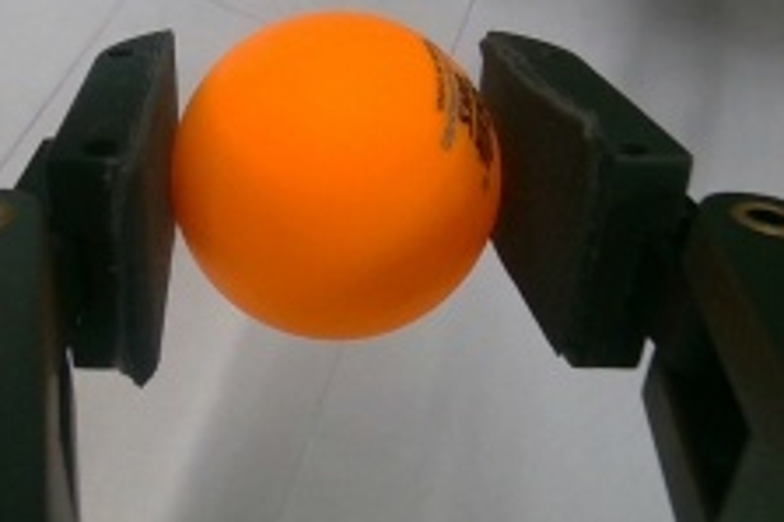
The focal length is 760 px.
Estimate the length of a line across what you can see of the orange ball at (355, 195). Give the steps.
True size ≈ 3.4 cm
Endpoints: (222, 61), (449, 289)
Size in pixels = √((449 − 222)² + (289 − 61)²) = 322 px
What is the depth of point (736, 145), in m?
0.23
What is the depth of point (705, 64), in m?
0.24
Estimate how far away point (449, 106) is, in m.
0.08
